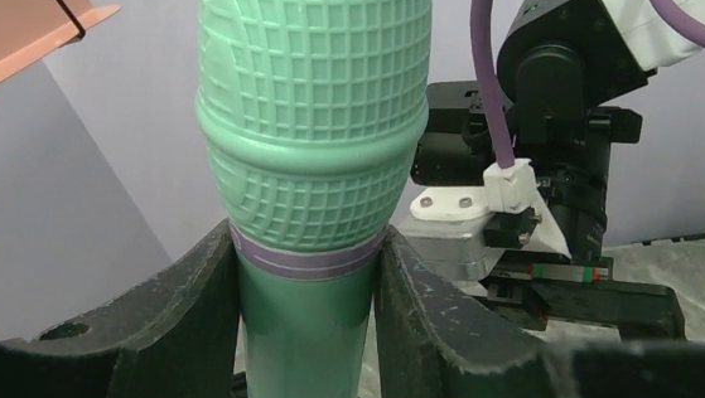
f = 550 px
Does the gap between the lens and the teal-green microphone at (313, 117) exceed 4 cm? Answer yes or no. Yes
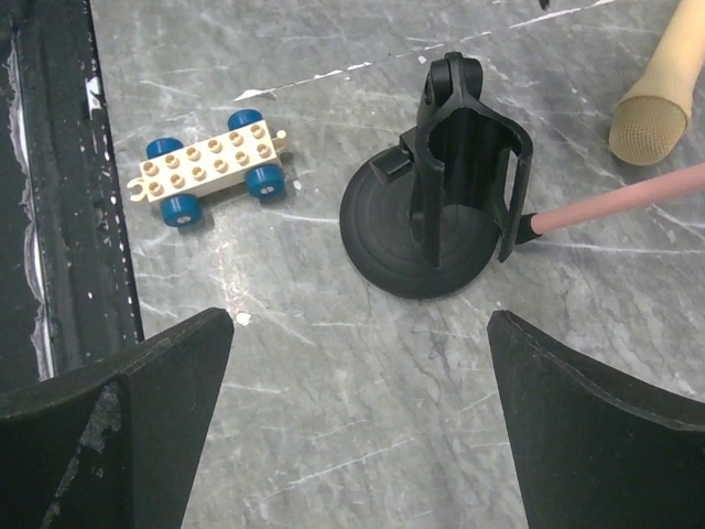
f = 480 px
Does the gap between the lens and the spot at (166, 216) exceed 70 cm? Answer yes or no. No
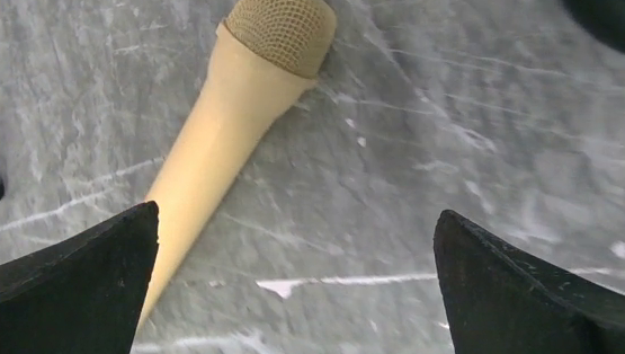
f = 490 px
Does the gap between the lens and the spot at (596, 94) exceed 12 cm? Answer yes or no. Yes
